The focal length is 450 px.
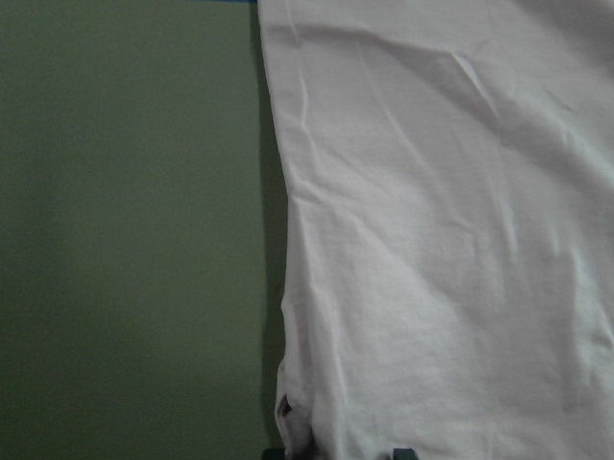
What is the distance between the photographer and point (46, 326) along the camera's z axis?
0.525ft

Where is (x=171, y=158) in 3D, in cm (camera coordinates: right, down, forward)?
(-5.4, -2.9, 18.0)

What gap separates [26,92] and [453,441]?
213 millimetres

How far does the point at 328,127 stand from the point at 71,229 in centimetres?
10.8

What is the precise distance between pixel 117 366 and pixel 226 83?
0.120 meters

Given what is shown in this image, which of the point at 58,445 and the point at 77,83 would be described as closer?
the point at 58,445

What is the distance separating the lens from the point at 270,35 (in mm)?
196

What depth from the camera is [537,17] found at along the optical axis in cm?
21.6

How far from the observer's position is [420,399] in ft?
0.543

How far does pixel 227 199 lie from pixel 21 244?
0.077 m

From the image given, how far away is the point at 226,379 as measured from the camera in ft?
0.533

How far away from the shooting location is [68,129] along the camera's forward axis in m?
0.178

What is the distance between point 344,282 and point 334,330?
0.061 feet

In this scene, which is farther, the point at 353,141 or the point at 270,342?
the point at 353,141

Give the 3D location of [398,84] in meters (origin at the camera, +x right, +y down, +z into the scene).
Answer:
(0.040, -0.064, 0.198)

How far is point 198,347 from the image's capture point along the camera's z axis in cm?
16.4

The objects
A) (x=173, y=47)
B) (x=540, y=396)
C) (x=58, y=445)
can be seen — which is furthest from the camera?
(x=173, y=47)

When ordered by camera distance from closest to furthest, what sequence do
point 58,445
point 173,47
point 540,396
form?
point 58,445
point 540,396
point 173,47

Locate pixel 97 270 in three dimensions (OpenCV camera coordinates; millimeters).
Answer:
(-78, 15, 167)

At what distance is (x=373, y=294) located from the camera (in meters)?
0.171

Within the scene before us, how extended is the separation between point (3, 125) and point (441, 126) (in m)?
0.178

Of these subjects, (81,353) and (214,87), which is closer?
(81,353)

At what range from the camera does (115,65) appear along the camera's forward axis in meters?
0.187
